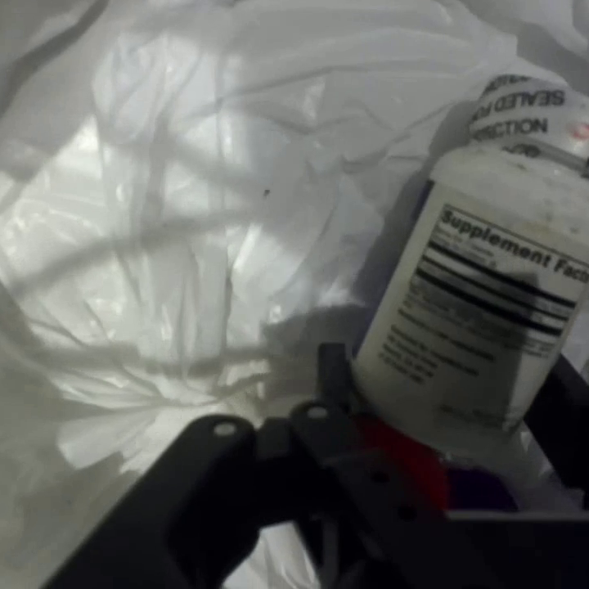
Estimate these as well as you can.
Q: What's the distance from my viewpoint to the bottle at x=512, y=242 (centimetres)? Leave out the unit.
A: 12.8
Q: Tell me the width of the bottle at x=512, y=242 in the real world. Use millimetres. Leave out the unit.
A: 41
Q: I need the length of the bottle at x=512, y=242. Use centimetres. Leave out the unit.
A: 8.5
